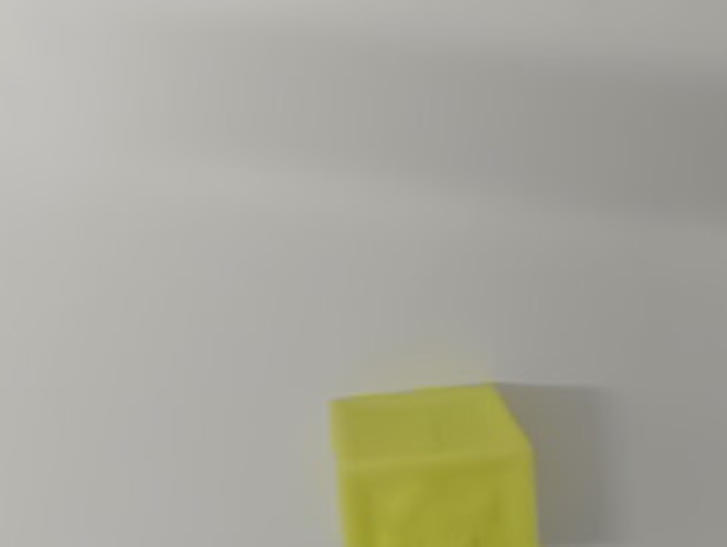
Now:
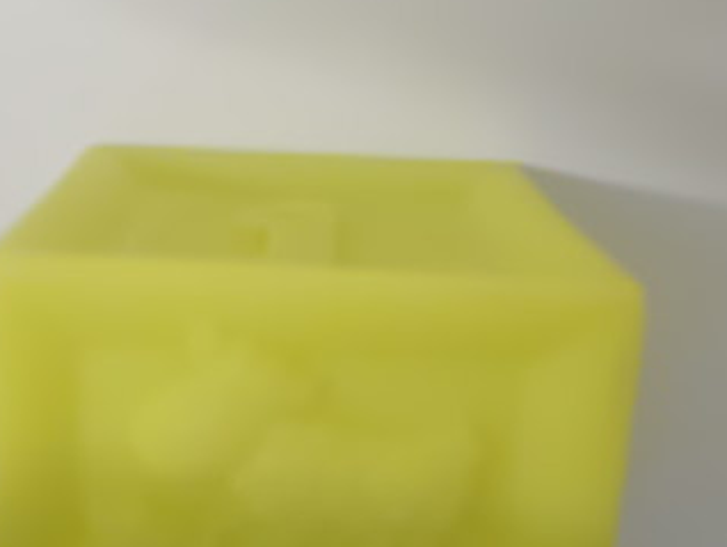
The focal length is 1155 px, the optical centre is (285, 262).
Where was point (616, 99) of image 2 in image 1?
[525, 353]
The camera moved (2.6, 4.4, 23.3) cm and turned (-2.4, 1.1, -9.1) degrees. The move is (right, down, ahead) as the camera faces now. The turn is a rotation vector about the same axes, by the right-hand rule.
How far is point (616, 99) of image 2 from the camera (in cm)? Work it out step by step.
Same point in image 1: (525, 353)
Lens distortion: small
With the camera's turn undone = (525, 353) rotated by (2.4, -1.1, 9.1) degrees = (488, 339)
Shift in y = 339 - 99 = 240 px
Pixels from centre = 339 - 262 = 77 px
Depth = (focal length × move down - pixels from centre × move ahead) / shift = (1155 × 4.4 - 77 × 23.3) / 240 = (5082 - 1794.1) / 240 = 3287.9 / 240 = 13.7 cm
